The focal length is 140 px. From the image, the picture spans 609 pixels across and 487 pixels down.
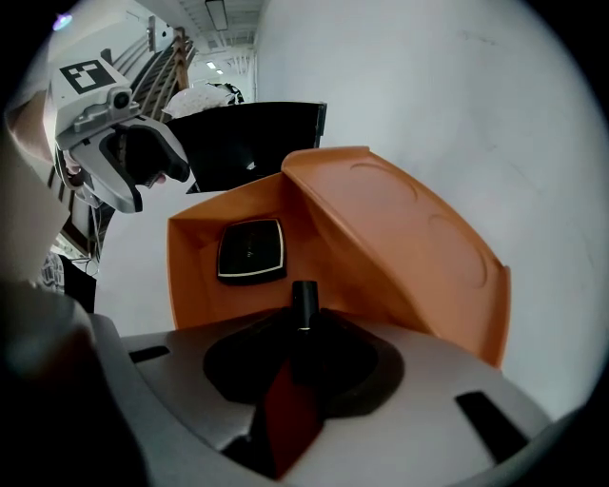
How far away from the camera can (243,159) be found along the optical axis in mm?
196

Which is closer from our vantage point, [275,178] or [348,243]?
[348,243]

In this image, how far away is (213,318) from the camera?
109 mm

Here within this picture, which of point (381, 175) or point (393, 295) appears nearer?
point (393, 295)

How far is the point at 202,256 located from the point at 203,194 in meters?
0.137

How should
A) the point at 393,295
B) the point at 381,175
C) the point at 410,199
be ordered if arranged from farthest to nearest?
the point at 381,175, the point at 410,199, the point at 393,295

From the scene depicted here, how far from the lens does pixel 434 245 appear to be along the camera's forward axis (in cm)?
9.2

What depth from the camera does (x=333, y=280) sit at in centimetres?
13.6

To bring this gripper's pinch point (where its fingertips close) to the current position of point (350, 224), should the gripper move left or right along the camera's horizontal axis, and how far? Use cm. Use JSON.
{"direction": "right", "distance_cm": 3.9}

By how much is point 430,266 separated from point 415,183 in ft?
0.388

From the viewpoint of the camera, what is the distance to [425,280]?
7.5cm

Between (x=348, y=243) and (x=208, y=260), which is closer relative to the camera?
(x=348, y=243)

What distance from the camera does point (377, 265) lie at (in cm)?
8.6

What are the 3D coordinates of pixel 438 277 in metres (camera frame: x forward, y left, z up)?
(0.076, -0.090, -0.024)

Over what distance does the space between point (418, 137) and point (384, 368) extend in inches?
11.98

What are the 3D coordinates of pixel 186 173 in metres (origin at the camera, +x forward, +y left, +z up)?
(0.115, 0.122, 0.070)

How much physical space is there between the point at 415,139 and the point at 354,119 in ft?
0.613

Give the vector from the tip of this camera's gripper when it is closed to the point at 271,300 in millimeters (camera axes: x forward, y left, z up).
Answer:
(17, 23, 1)

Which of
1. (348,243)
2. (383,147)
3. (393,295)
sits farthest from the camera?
(383,147)

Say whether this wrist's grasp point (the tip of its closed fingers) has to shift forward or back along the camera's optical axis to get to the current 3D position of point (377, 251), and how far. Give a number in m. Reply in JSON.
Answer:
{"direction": "back", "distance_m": 0.019}

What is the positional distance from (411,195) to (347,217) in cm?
9.1

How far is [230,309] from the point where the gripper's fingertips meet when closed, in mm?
61

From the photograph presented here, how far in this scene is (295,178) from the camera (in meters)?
0.132

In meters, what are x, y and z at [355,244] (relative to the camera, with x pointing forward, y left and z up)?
(0.097, -0.034, -0.002)

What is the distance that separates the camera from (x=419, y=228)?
0.334 feet

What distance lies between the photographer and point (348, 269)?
0.130 meters

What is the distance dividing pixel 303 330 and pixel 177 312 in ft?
0.290
